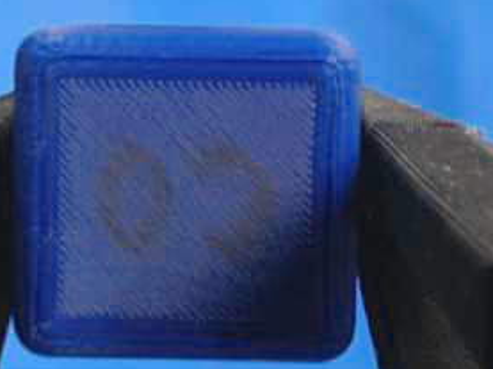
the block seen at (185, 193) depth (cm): 14
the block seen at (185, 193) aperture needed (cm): 4
